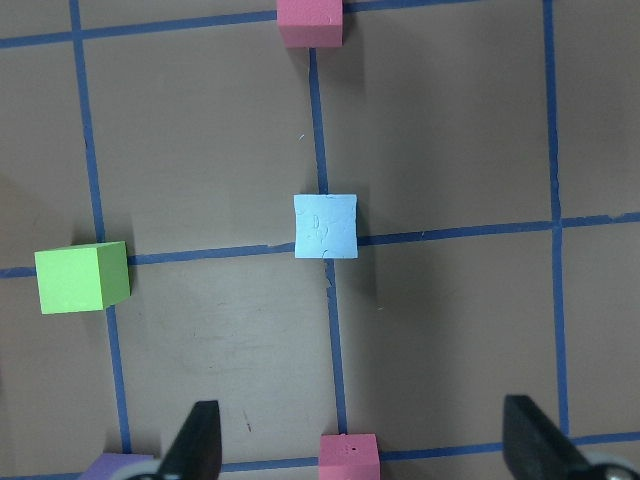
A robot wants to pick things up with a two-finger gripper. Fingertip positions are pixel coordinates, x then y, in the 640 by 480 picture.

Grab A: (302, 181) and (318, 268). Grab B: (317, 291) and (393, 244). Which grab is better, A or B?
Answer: A

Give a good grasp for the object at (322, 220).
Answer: [[288, 225], [365, 225]]

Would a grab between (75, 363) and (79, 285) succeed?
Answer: No

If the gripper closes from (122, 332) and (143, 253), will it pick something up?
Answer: No

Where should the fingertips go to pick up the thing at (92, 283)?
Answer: [[87, 318], [90, 232]]

